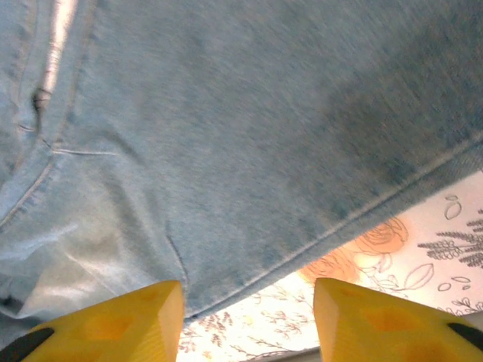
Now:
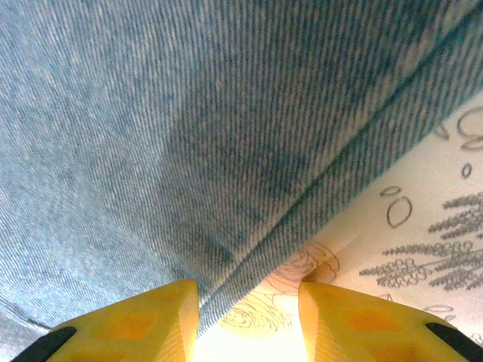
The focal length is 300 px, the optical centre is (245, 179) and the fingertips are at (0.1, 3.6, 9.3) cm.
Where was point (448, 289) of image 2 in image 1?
[470, 266]
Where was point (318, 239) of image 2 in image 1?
[400, 218]
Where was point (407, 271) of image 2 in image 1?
[448, 249]
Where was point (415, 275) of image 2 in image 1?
[452, 253]
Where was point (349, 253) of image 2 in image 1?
[415, 231]
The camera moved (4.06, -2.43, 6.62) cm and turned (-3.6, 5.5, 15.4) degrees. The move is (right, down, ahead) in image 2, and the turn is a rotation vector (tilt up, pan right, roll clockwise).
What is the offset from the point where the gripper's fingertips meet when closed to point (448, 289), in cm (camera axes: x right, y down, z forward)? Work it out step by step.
Match in image 1: (470, 266)
Lens distortion: small
Corrected for the turn = (470, 266) rotated by (3.6, -5.5, -15.4) degrees = (437, 187)
Parallax in y = 187 - 289 = -102 px
Pixels from centre = 187 - 179 = 8 px
Depth = (focal length * move down - pixels from centre * move ahead) / parallax = (300 * (-2.43) - 8 * 6.62) / (-102) = (-729 - 52.96) / (-102) = -781.96 / (-102) = 7.7 cm
Right of the camera = (x - centre x) * depth / focal length = (448 - 245) * 7.7 / 300 = 5.2 cm
Down from the camera = (y - centre y) * depth / focal length = (289 - 179) * 7.7 / 300 = 2.8 cm
Offset = (right, down, depth) - fingertips = (5.2, 2.8, 7.7) - (0.1, 3.6, 9.3) = (5.1, -0.8, -1.6) cm
Between the fingers? no
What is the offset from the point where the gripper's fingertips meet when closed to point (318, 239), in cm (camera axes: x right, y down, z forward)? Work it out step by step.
Match in image 1: (400, 218)
Lens distortion: small
Corrected for the turn = (400, 218) rotated by (3.6, -5.5, -15.4) degrees = (367, 161)
Parallax in y = 161 - 239 = -78 px
Pixels from centre = 161 - 179 = -18 px
Depth = (focal length * move down - pixels from centre * move ahead) / parallax = (300 * (-2.43) - (-18) * 6.62) / (-78) = (-729 - (-119.16)) / (-78) = -609.84 / (-78) = 7.8 cm
Right of the camera = (x - centre x) * depth / focal length = (318 - 245) * 7.8 / 300 = 1.9 cm
Down from the camera = (y - centre y) * depth / focal length = (239 - 179) * 7.8 / 300 = 1.6 cm
Offset = (right, down, depth) - fingertips = (1.9, 1.6, 7.8) - (0.1, 3.6, 9.3) = (1.8, -2.0, -1.5) cm
Between the fingers? no
